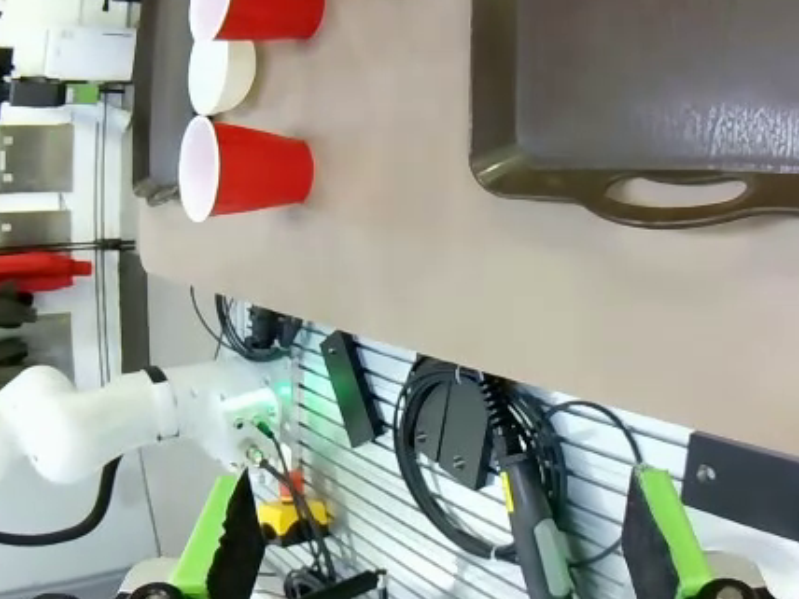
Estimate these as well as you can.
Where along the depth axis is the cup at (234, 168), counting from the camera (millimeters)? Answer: 567
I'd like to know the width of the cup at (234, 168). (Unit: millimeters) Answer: 77
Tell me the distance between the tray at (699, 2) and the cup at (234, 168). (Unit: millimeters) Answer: 402
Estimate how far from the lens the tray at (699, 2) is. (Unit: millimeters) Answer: 326
